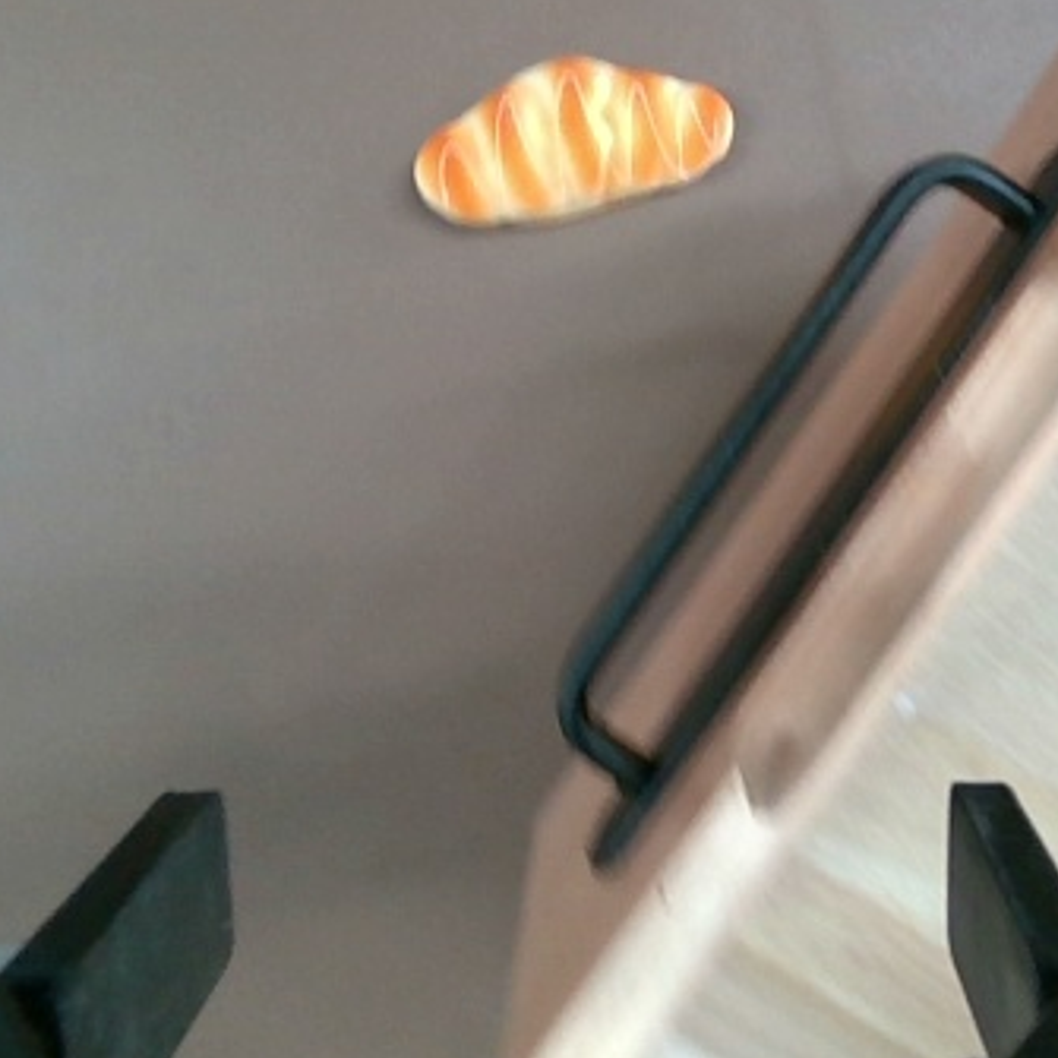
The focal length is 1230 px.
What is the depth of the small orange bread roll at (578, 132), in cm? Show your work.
Physical size: about 13.4 cm
Edges: (414, 180), (718, 93)
Apparent size = sqrt((718 - 414)^2 + (180 - 93)^2) = 316 px
Distance from the camera = focal length * physical size / apparent size = 1230 * 13.4 / 316 = 52.2 cm
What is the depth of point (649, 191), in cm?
53.3
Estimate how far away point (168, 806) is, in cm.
14.0
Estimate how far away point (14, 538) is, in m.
0.525
